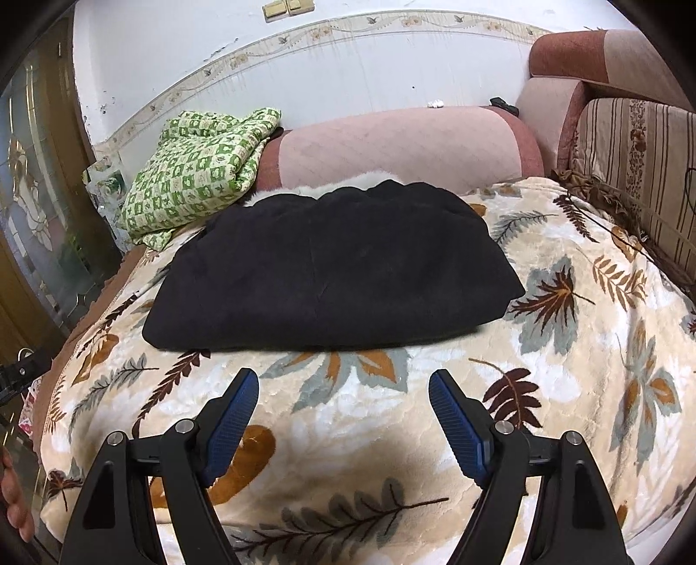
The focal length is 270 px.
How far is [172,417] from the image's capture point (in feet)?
0.754

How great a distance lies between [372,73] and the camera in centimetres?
62.5

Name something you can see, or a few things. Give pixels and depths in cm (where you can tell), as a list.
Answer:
- blanket (587, 347)
- single garment (335, 265): 22.7 cm

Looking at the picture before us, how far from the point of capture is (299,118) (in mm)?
735

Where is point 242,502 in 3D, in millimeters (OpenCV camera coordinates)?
(-82, 164, 158)

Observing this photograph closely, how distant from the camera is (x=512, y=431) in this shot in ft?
0.218

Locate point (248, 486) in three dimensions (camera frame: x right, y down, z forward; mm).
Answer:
(-78, 154, 169)

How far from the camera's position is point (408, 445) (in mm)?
182

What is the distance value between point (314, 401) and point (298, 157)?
58.4cm

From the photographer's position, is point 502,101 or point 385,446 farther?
point 502,101

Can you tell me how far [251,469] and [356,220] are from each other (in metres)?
0.260

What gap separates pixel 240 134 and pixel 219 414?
0.708m

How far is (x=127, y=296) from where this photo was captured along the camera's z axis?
1.685 ft

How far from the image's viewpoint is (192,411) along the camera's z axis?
23.8 centimetres

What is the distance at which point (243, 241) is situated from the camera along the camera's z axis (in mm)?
266

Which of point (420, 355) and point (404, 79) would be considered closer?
point (420, 355)

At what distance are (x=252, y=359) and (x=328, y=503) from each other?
0.185 m
